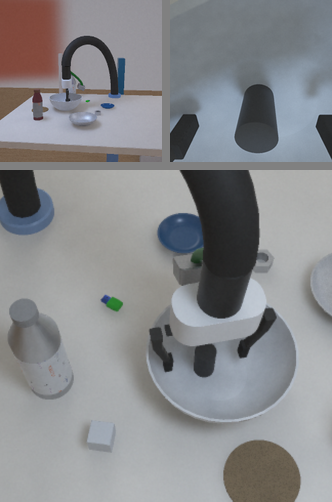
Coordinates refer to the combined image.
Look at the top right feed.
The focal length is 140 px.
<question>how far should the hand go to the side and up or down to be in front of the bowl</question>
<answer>It needs 0.3 inches left and 1.9 inches up.</answer>
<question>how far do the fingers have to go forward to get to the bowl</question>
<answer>Close to 0.7 inches.</answer>
